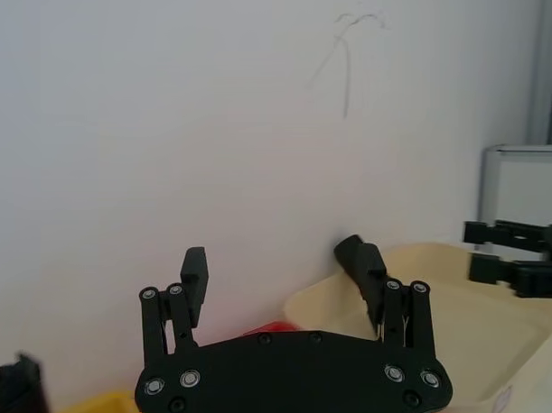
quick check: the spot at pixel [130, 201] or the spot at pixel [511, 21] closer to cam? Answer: the spot at pixel [130, 201]
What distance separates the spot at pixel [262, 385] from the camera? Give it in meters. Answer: ~0.107 m
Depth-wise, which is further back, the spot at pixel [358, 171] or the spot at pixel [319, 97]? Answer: the spot at pixel [358, 171]
